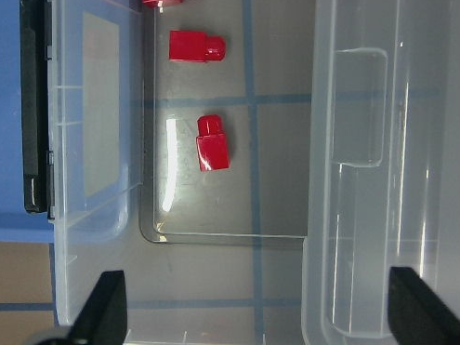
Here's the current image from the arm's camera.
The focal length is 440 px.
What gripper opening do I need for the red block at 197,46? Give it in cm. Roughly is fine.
The red block at 197,46: about 3 centimeters.
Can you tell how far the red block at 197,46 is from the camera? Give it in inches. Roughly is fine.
About 17 inches.
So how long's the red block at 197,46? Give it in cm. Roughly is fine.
Best guess, 6 centimeters.
